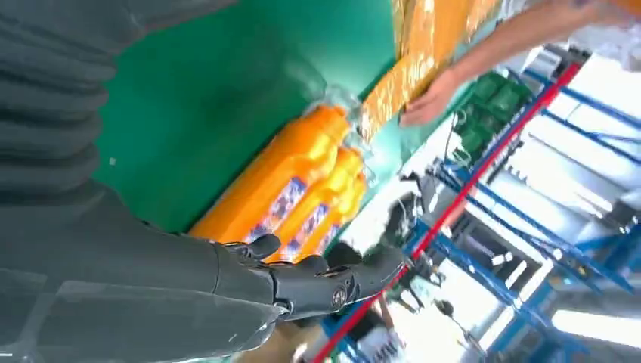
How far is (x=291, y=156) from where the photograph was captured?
1.167 ft

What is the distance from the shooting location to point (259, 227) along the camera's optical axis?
1.186 ft

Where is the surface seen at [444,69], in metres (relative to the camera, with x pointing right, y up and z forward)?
(0.249, 0.230, 0.658)

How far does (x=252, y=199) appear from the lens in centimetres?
34.8

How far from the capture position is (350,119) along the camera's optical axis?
0.398 metres

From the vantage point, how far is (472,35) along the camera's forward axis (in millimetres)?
673

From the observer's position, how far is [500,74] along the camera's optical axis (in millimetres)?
2869

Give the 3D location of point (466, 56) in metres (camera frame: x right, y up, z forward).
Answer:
(0.293, 0.257, 0.654)

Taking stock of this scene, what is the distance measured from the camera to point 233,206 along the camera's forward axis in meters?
0.347

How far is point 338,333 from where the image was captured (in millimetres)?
2260

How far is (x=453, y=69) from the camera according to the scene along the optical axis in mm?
646
